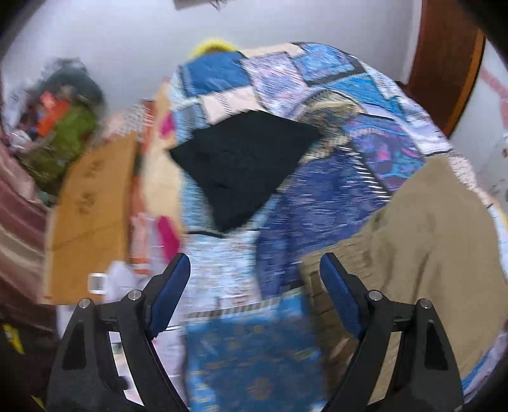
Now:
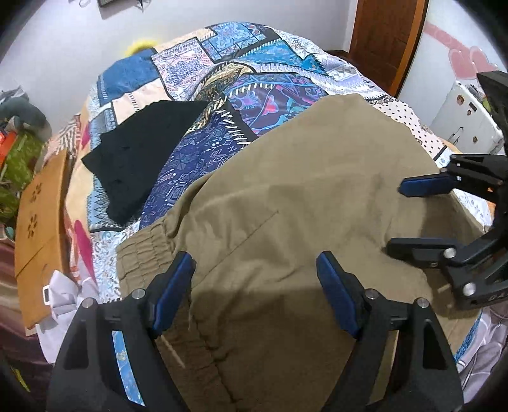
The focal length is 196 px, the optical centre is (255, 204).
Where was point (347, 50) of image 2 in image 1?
[406, 81]
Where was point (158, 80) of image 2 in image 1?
[250, 87]
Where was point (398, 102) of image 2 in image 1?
[461, 157]
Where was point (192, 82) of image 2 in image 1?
[290, 100]
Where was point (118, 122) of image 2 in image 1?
[209, 120]
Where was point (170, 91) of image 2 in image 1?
[265, 102]
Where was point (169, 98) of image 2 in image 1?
[265, 110]
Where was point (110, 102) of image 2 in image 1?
[195, 96]
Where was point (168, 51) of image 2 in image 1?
[259, 59]
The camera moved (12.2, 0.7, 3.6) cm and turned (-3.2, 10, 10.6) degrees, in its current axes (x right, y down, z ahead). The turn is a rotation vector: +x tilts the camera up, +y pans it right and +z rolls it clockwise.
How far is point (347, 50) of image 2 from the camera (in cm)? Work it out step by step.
Match in image 1: (406, 81)
Lens distortion: too large to triangulate
Depth by eye ~ 157.5 cm
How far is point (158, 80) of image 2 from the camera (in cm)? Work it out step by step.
Match in image 1: (250, 87)
Lens distortion: too large to triangulate
Depth by eye ~ 43.4 cm
